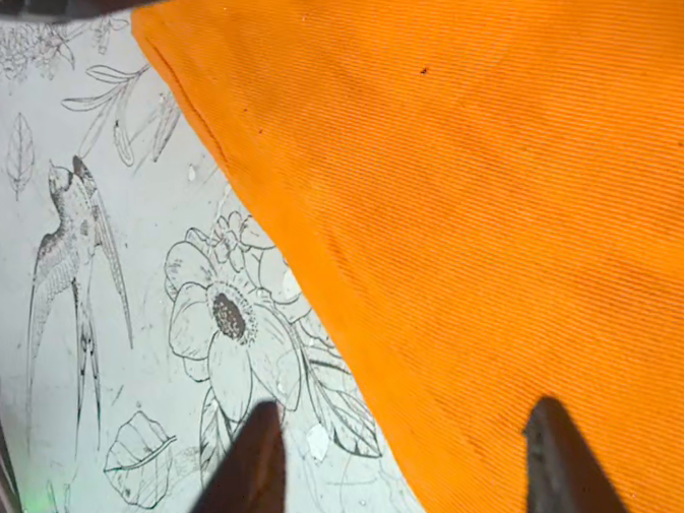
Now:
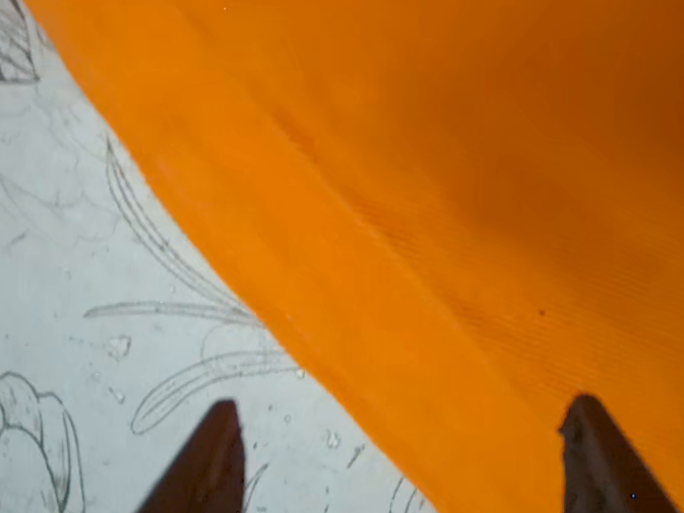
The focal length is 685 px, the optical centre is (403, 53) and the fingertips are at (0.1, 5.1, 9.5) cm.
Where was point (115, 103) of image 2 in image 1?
[428, 497]
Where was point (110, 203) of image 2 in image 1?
out of view
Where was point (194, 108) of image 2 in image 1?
out of view
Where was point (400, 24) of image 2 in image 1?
[634, 457]
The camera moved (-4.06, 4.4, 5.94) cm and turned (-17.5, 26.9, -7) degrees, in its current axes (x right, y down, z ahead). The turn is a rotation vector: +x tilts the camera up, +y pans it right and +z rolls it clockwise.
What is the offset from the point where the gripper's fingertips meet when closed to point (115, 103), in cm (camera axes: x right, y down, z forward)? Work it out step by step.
In image 1: (428, 497)
Lens distortion: small, but non-square pixels can throw off triangulation
Depth by eye: about 17.0 cm
Right of the camera = (x - centre x) * depth / focal length = (115 - 403) * 17.0 / 685 = -7.1 cm
Down from the camera = (y - centre y) * depth / focal length = (103 - 53) * 17.0 / 685 = 1.2 cm
Offset = (right, down, depth) - fingertips = (-7.1, 1.2, 17.0) - (0.1, 5.1, 9.5) = (-7.2, -3.9, 7.5) cm
Would the fingertips close on that exact spot? no
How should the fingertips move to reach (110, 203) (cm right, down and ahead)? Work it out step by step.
In image 1: out of view, so can't triangulate
Depth by eye: about 18.6 cm
Right of the camera: about -8.0 cm
Down from the camera: about 3.8 cm
Offset = (right, down, depth) - fingertips = (-8.0, 3.8, 18.6) - (0.1, 5.1, 9.5) = (-8.1, -1.3, 9.1) cm
Would the fingertips close on that exact spot? no
